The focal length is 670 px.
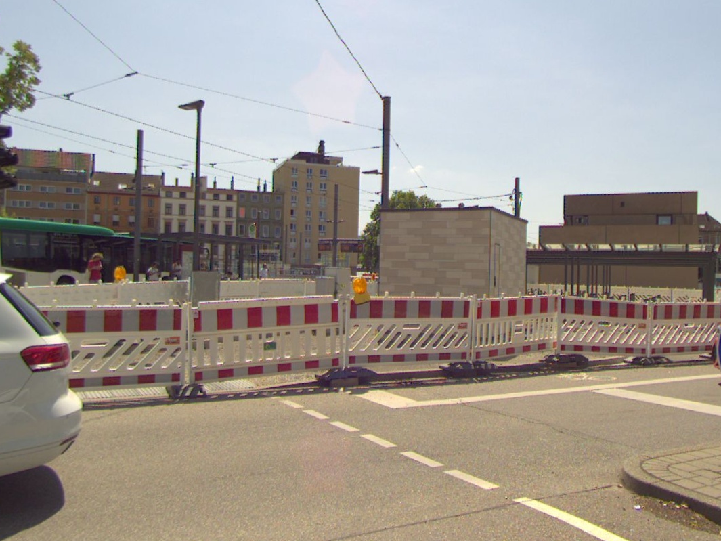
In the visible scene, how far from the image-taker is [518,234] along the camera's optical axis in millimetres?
17830

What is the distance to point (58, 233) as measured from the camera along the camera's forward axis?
98.2ft

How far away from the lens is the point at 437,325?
15370 mm

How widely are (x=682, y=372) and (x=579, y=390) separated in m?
2.57

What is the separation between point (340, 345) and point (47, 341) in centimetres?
958

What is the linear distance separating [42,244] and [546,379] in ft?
78.7

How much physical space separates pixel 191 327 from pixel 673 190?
4658 cm

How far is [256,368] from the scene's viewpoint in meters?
8.70

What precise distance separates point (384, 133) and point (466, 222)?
808 centimetres

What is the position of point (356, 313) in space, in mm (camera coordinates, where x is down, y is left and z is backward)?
(572, 54, -9354)

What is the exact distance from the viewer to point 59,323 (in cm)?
407

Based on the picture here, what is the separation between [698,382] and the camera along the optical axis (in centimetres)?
930

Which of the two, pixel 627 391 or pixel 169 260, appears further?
pixel 169 260

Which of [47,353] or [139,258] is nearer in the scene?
[47,353]

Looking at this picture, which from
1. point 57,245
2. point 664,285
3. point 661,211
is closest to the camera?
point 57,245

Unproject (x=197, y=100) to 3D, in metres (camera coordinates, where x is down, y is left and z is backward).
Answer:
(-3.36, 3.35, -13.60)

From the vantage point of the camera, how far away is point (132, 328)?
8.06 meters

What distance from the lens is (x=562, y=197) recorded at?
5086 centimetres

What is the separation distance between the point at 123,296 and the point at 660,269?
3503cm

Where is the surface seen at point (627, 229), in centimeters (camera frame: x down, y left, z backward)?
(-242, -1609, -4040)

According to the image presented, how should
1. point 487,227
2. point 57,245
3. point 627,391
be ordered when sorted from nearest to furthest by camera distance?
1. point 627,391
2. point 487,227
3. point 57,245

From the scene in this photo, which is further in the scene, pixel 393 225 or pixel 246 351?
pixel 393 225

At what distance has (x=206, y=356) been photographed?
11.6m
